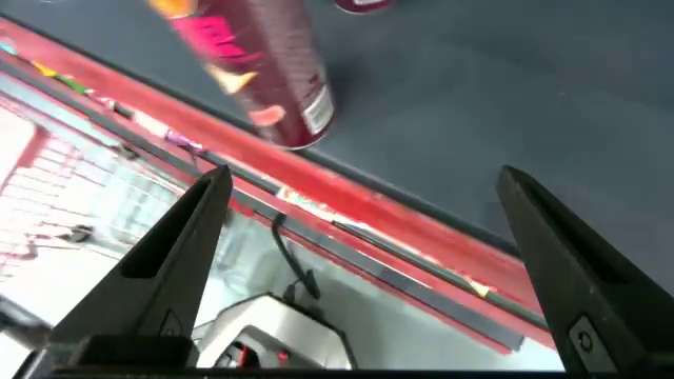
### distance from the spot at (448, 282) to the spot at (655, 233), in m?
I get 0.423 metres.

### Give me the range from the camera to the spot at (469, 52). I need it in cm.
Roughly 27.6 centimetres.

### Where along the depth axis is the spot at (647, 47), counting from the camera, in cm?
The depth is 25.6 centimetres.

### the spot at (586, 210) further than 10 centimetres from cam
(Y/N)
Y

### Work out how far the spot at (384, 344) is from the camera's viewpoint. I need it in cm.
Close to 106.7 centimetres.

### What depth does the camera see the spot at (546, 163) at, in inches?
Roughly 9.5 inches.

